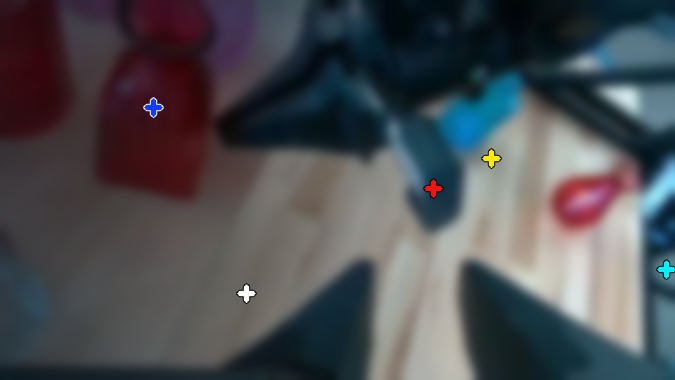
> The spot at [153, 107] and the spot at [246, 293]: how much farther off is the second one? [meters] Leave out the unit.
0.193
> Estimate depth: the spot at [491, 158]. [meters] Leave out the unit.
0.592
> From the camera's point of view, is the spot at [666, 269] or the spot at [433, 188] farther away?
spot at [666, 269]
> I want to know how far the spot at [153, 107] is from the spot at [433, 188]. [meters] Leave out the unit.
0.131
